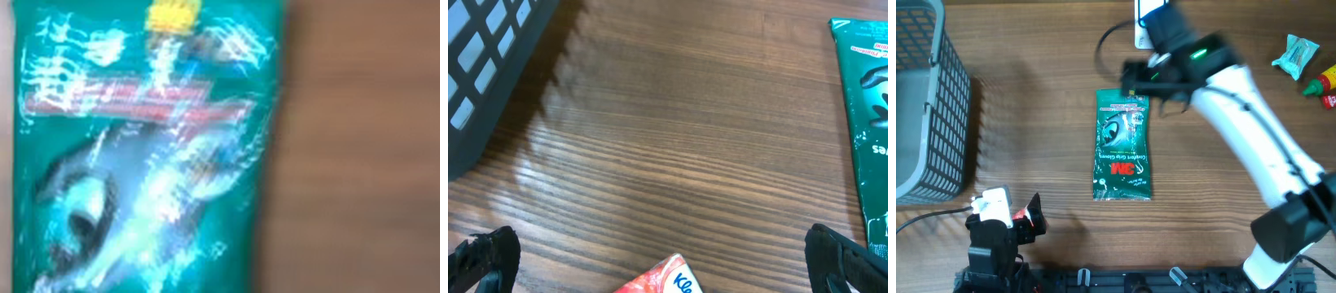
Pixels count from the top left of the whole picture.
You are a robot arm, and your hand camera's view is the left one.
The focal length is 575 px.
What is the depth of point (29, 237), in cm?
31.1
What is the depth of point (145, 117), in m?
0.28
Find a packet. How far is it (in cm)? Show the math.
Pixel: (147, 212)
Edge pixels: (13, 218), (255, 221)
Span in the image = √((255 - 13)² + (221 - 218)²) = 242 px
Physical span ≈ 13.0 cm
Distance from the camera = focal length × physical span / span in the image = 575 × 13.0 / 242 = 30.9 cm
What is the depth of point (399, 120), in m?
0.28
